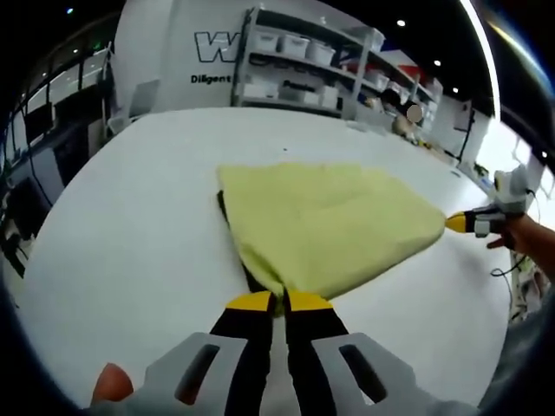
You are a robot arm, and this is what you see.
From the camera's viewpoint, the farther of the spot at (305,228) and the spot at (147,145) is the spot at (147,145).
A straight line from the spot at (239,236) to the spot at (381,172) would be 36 cm long.
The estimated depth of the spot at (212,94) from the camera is 196 cm.
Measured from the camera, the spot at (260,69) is 196 cm away.
